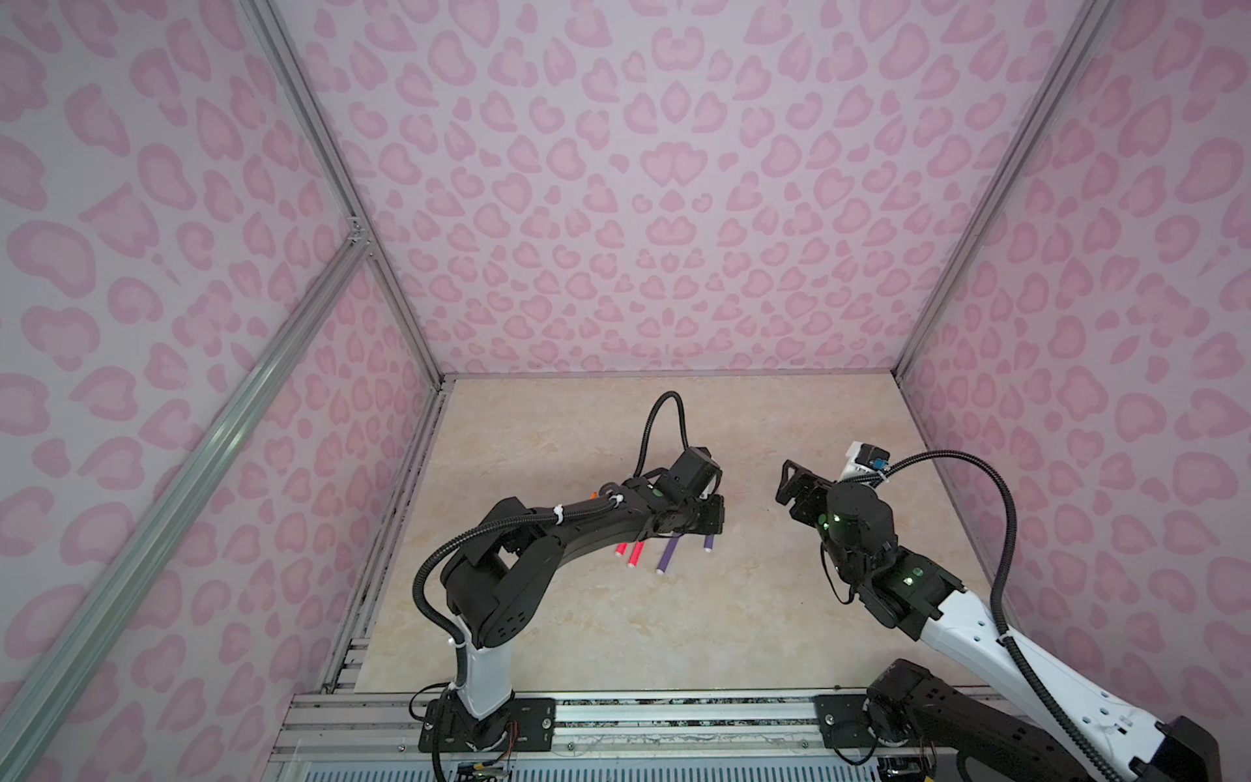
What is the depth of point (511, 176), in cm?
89.8
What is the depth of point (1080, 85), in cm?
74.9
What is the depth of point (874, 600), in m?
0.556
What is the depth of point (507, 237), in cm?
98.5
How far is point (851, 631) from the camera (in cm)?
84.8
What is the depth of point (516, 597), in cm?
47.6
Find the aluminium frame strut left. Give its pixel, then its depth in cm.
(356, 242), 91.5 cm
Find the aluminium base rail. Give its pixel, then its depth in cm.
(378, 727), 76.4 cm
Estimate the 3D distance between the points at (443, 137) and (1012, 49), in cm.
92.8
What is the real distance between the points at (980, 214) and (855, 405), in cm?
46.1
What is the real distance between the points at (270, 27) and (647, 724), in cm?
117.2
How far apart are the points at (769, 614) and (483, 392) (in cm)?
81.6
